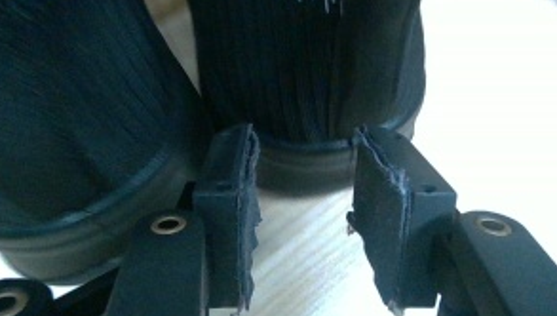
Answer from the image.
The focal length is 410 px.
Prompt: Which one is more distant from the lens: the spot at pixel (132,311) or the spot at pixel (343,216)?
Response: the spot at pixel (343,216)

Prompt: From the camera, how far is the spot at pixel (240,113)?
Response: 0.148 m

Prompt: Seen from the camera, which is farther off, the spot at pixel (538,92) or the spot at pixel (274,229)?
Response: the spot at pixel (538,92)

